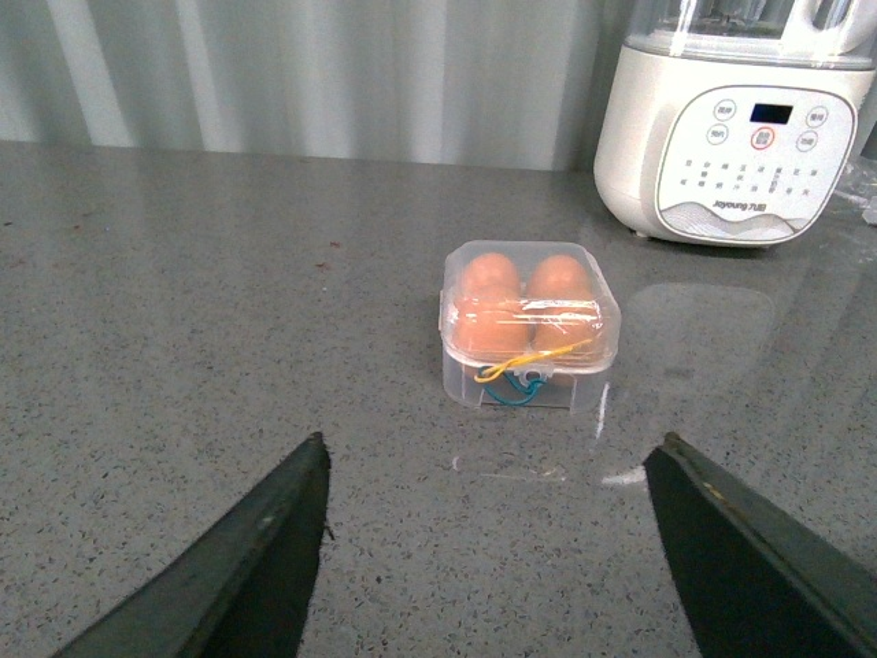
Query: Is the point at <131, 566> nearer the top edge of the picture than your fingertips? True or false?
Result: false
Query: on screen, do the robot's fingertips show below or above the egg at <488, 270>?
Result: below
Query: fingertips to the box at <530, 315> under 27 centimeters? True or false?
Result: true
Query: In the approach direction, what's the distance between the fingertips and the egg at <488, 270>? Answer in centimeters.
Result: 24.1 centimeters
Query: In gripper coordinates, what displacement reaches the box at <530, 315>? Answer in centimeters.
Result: 4.3 centimeters to the right; 7.1 centimeters down; 18.8 centimeters forward
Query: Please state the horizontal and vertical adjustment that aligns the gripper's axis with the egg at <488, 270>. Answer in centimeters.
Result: 2.4 centimeters to the right; 6.6 centimeters down
